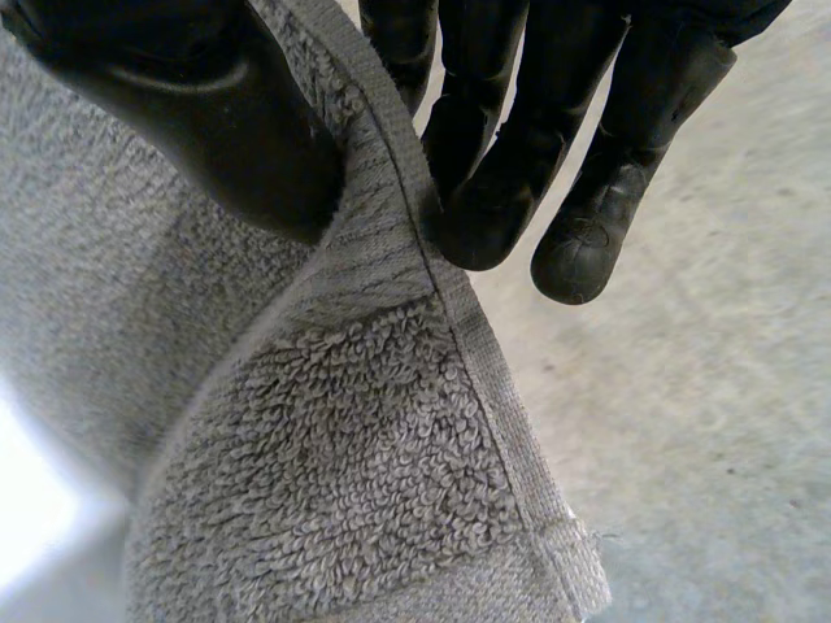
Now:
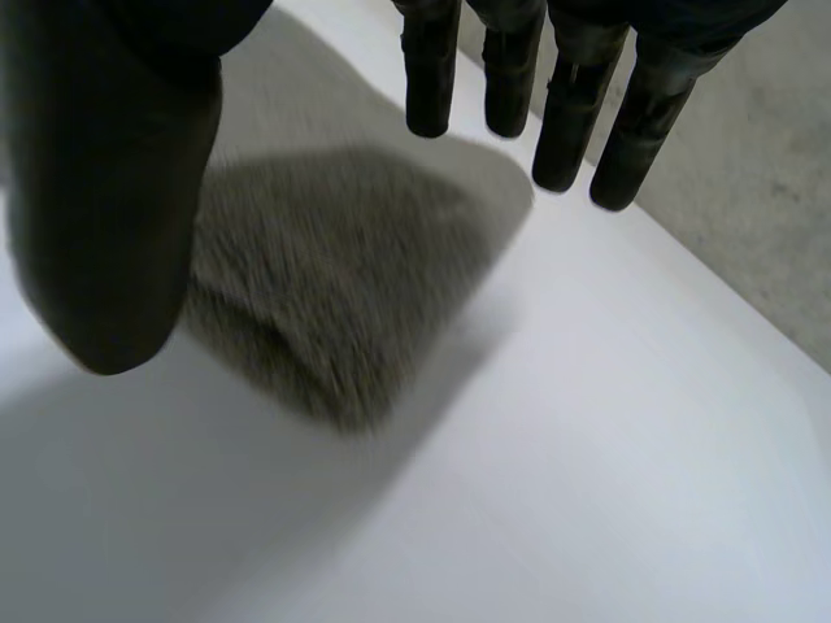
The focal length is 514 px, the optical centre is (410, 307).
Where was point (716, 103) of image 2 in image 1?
[509, 294]
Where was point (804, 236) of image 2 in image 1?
[563, 407]
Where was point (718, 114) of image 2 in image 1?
[511, 303]
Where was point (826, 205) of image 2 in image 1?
[578, 387]
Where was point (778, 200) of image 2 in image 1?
[547, 376]
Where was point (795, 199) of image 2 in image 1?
[558, 377]
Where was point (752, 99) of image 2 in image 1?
[533, 297]
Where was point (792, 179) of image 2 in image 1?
[557, 363]
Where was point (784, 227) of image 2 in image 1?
[551, 397]
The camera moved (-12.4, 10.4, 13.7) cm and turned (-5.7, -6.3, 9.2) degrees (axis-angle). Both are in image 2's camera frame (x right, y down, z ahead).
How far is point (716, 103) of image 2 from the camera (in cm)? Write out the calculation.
In image 1: (509, 294)
Lens distortion: small
With the camera's turn undone = (509, 294) rotated by (5.7, 6.3, -9.2) degrees = (562, 221)
Disparity in x = 562 − 716 = -154 px
Pixels from centre = 562 − 410 = 152 px
Depth = (focal length × move right − pixels from centre × move ahead) ÷ disparity = (514 × (-12.4) − 152 × 13.7) ÷ (-154) = (-6373.6 − 2082.4) ÷ (-154) = -8456 ÷ (-154) = 54.9 cm
